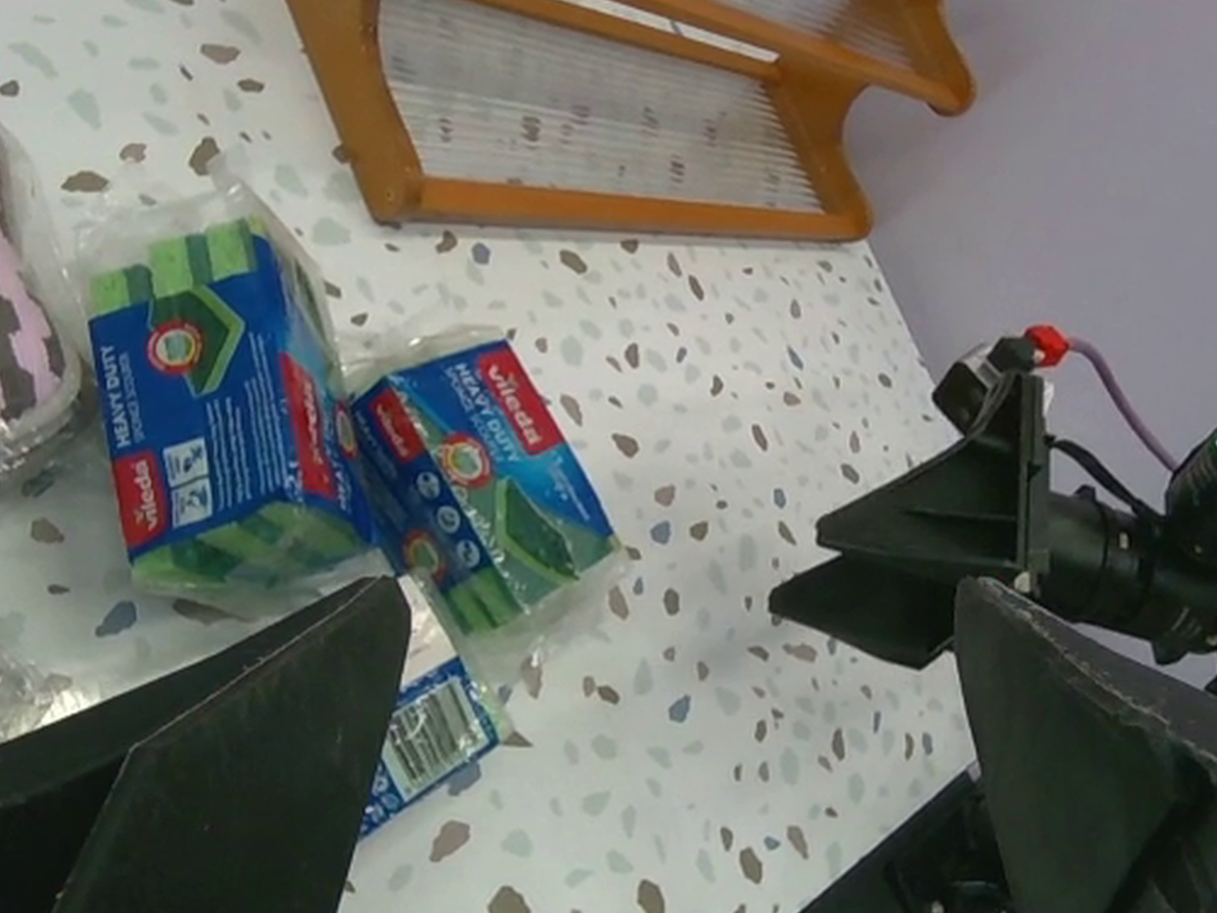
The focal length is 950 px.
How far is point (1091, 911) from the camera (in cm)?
9.5
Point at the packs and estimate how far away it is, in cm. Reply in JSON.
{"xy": [203, 419], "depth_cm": 31.6}
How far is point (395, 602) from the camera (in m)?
0.144
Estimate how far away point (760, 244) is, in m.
0.779
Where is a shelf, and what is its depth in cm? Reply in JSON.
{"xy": [592, 213], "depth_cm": 59.9}
